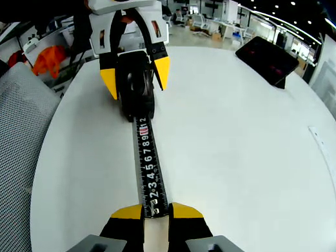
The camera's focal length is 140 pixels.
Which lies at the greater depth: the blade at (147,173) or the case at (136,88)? the case
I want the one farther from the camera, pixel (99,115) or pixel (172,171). pixel (99,115)
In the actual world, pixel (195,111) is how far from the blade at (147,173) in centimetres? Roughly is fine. about 13 centimeters
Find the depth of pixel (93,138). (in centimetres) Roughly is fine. about 18 centimeters
